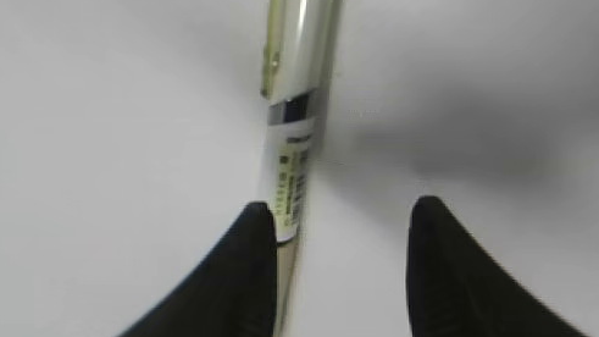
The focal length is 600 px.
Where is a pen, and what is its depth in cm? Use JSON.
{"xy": [300, 79], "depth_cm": 13.1}
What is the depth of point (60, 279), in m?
0.173
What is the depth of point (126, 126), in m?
0.152
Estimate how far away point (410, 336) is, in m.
0.154
